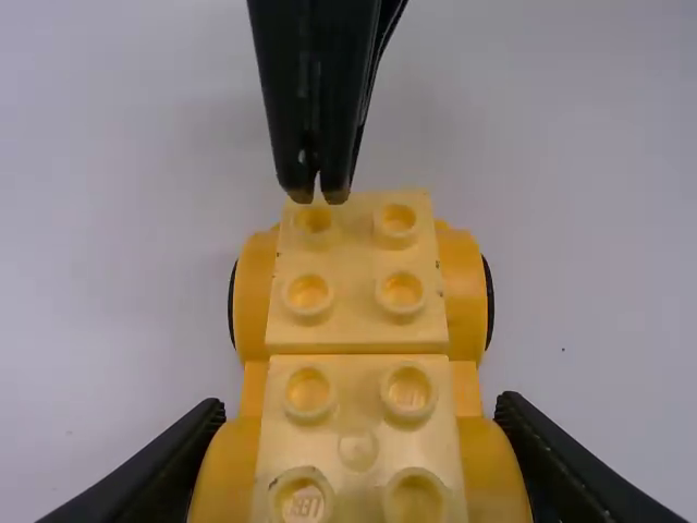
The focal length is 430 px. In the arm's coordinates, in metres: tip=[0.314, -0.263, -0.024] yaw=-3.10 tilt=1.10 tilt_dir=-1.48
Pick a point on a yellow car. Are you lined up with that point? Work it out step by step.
Yellow car: pixel (358, 274)
Spot straight below the gripper: (359, 419)
Offset right in the picture ≈ 0.004 m
Offset up in the picture ≈ 0.017 m
Picture right, in the arm's axes = (cos(yaw), sin(yaw)) = (cos(-3.10), sin(-3.10)) = (-0.999, -0.042)
Picture up, in the arm's axes = (-sin(yaw), cos(yaw)) = (0.042, -0.999)
Move = offset right × picture right + offset up × picture up = 0.004 × (-0.999, -0.042) + 0.017 × (0.042, -0.999) = (-0.003, -0.017) m
Target = tip + move = (0.314, -0.263) + (-0.003, -0.017) = (0.311, -0.280) m
Length of the move = √((-0.003)² + (-0.017)²) = 0.017 m
Lined up (within 0.02 m)? 0.017 < 0.02, so yes
